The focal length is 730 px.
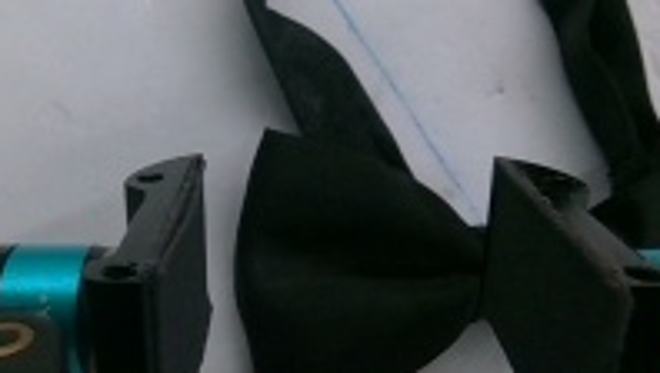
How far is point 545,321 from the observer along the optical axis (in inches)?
3.38

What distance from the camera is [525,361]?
9.1 cm

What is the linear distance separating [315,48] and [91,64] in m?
0.044

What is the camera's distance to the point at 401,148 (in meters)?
0.142

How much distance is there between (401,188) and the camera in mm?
107

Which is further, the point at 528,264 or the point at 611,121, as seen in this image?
the point at 611,121

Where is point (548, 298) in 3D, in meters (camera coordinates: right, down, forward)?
(0.025, 0.013, 0.085)

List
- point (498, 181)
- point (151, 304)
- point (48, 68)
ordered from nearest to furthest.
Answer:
point (151, 304)
point (498, 181)
point (48, 68)

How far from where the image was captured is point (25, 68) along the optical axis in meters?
0.136

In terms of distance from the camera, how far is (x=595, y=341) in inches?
2.91

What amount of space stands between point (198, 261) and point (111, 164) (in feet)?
0.147

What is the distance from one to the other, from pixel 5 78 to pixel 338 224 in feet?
0.232

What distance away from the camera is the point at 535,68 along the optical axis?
15.4cm

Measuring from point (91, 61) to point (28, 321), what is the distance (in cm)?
8.1

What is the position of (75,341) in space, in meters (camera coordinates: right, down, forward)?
(-0.027, 0.016, 0.075)

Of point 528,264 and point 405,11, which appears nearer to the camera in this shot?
point 528,264

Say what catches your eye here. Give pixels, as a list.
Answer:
- black bow tie (371, 281)

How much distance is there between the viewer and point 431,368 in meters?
0.128
